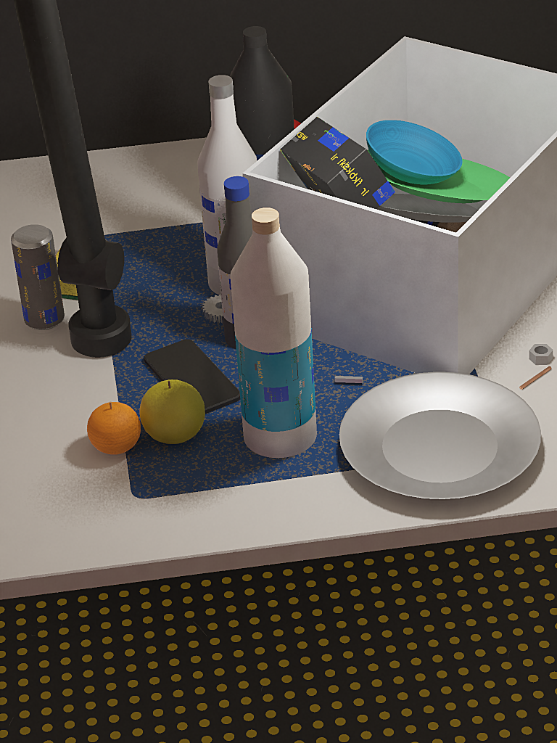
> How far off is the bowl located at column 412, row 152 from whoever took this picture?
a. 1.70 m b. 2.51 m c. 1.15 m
b.
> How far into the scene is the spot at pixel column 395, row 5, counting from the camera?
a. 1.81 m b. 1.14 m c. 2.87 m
c.
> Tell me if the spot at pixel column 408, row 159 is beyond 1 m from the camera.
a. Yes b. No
a.
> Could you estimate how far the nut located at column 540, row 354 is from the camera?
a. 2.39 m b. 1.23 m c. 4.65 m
a.
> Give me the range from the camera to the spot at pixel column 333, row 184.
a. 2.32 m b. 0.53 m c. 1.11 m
a.
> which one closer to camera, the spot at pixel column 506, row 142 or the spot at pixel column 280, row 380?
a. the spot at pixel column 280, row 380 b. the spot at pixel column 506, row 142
a.
